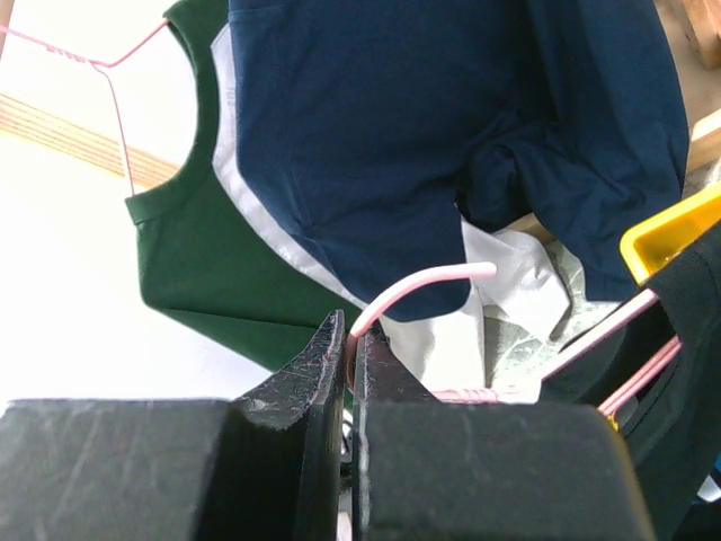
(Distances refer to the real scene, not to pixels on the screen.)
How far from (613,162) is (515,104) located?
133mm

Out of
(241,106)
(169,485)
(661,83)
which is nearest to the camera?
(169,485)

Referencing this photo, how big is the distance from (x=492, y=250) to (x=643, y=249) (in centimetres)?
15.3

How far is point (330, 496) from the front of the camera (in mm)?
84

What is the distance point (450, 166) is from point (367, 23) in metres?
0.18

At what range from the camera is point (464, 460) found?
0.03 meters

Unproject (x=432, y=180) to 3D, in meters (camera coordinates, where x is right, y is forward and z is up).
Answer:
(0.066, 0.464, 0.091)

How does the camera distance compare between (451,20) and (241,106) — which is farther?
(451,20)

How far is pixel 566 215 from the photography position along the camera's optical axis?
0.47 meters

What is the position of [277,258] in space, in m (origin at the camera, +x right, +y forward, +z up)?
(-0.102, 0.491, 0.010)

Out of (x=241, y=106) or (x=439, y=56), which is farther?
(x=439, y=56)

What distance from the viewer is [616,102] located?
1.403 ft

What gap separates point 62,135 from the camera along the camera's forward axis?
0.47 metres

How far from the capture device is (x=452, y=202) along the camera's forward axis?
0.48m

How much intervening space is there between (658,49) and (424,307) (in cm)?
32.2

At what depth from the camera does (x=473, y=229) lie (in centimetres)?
52.0

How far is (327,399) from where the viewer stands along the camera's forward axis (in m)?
0.08
